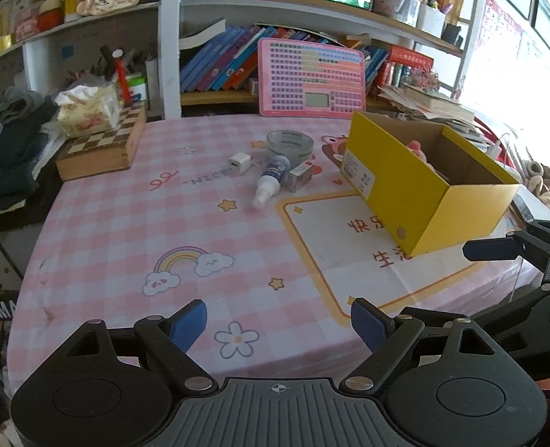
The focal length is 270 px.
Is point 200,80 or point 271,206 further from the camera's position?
point 200,80

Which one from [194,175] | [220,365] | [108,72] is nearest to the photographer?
[220,365]

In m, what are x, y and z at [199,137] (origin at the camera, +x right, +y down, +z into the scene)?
(-0.157, -0.181, 0.541)

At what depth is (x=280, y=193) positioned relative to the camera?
41.1cm

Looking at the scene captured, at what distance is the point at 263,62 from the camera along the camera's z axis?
609mm

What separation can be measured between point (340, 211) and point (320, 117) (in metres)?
0.408

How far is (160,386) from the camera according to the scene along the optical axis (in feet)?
0.180

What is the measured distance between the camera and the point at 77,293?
24.3 cm

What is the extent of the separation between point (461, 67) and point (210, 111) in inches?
34.67

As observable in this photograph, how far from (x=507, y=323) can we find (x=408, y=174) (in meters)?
0.258

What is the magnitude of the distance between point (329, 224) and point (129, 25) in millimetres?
863

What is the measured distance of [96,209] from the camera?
0.349 meters

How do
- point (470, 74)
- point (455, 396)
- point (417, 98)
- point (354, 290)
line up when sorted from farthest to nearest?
1. point (470, 74)
2. point (417, 98)
3. point (354, 290)
4. point (455, 396)

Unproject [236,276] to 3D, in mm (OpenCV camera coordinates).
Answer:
(-41, 56, 290)

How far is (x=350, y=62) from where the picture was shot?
0.673 m

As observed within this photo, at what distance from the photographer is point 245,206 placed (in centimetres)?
38.1

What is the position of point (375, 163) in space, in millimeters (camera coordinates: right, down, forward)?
(147, -90, 380)

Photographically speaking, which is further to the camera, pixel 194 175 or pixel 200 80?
pixel 200 80

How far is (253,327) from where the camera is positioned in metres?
0.246

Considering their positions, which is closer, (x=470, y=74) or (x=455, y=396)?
(x=455, y=396)

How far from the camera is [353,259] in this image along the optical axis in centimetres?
32.5

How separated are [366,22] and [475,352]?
94.0cm

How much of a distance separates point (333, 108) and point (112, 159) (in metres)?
0.570
